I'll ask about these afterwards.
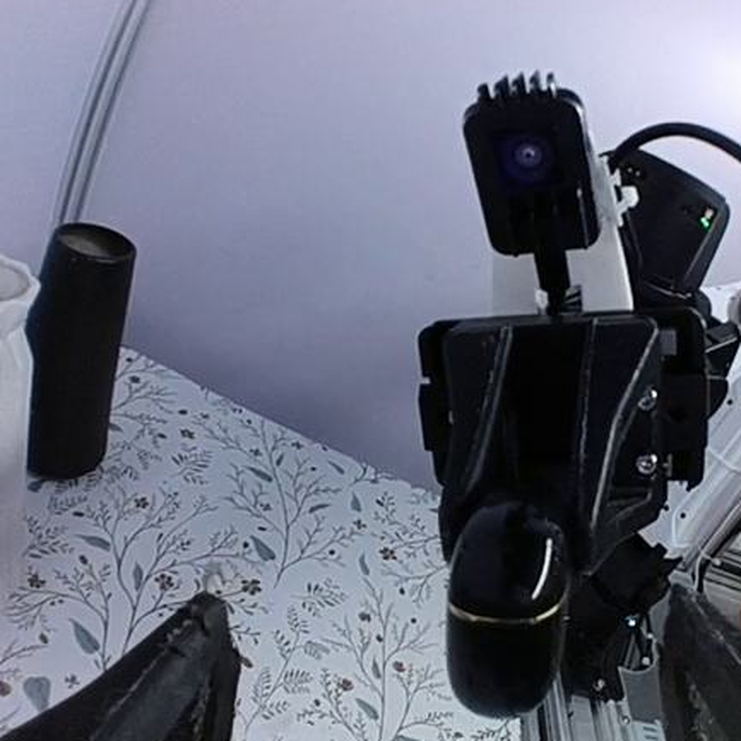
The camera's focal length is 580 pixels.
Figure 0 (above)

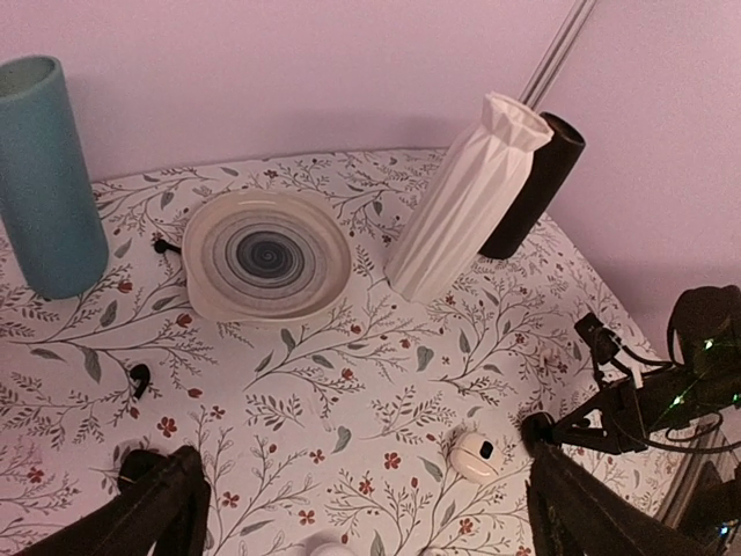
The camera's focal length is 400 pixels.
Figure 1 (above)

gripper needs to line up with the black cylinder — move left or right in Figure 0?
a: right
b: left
b
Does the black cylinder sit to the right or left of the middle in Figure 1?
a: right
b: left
a
